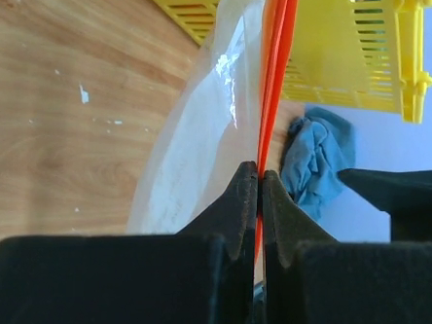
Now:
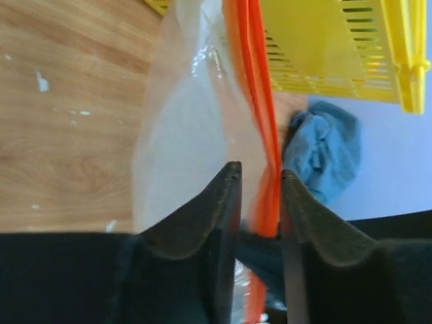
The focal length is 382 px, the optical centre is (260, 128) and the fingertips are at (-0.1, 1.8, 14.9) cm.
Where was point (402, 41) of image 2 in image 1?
[410, 60]
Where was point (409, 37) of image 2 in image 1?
[416, 57]
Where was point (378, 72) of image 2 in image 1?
[381, 85]
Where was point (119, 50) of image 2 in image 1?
[147, 63]
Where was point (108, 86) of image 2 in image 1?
[138, 96]
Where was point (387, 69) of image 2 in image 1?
[391, 83]
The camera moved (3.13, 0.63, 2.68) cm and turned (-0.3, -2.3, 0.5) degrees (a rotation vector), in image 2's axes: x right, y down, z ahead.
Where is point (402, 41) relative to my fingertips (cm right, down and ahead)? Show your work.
Match in image 1: (410, 60)
Lens distortion: small
With the camera's turn undone = (410, 60) rotated by (0.3, 2.3, -0.5) degrees = (428, 55)
Disparity in x = 428 - 402 = 26 px
Pixels from centre = 428 - 260 = 168 px
Depth = (focal length * move right - pixels from centre * move ahead) / disparity = (382 * 3.13 - 168 * 2.68) / 26 = (1195.66 - 450.24) / 26 = 745.42 / 26 = 28.7 cm
Right of the camera ~ 10.8 cm
Down from the camera ~ -6.7 cm
From the fingertips = (right, down, depth) - fingertips = (10.8, -6.7, 28.7) - (-0.1, 1.8, 14.9) = (10.9, -8.5, 13.8) cm
If I closed now, would that point be between the fingertips? no
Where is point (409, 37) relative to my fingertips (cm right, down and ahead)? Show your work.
Match in image 1: (416, 57)
Lens distortion: small
With the camera's turn undone = (416, 57) rotated by (0.3, 2.3, -0.5) degrees = (434, 52)
Disparity in x = 434 - 409 = 25 px
Pixels from centre = 434 - 260 = 174 px
Depth = (focal length * move right - pixels from centre * move ahead) / disparity = (382 * 3.13 - 174 * 2.68) / 25 = (1195.66 - 466.32) / 25 = 729.34 / 25 = 29.2 cm
Right of the camera = (x - centre x) * depth / focal length = (409 - 260) * 29.2 / 382 = 11.4 cm
Down from the camera = (y - centre y) * depth / focal length = (37 - 128) * 29.2 / 382 = -7.0 cm
From the fingertips = (right, down, depth) - fingertips = (11.4, -7.0, 29.2) - (-0.1, 1.8, 14.9) = (11.5, -8.8, 14.3) cm
If I closed now, would that point be between the fingertips? no
